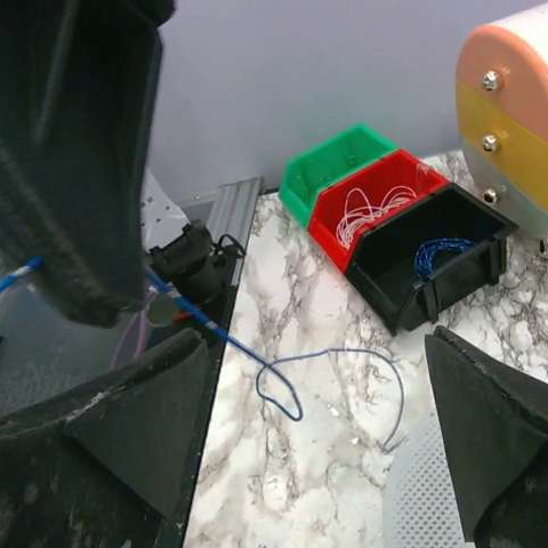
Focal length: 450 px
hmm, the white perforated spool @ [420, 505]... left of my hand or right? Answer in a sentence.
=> The side of the gripper that the white perforated spool @ [420, 505] is on is the right.
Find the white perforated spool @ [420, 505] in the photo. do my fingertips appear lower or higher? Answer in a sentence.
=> In the photo, the fingertips appear higher than the white perforated spool @ [420, 505].
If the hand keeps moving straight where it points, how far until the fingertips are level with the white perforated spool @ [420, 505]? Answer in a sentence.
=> Measured along the approach axis, the fingertips are short of the white perforated spool @ [420, 505] by 2.1 centimeters.
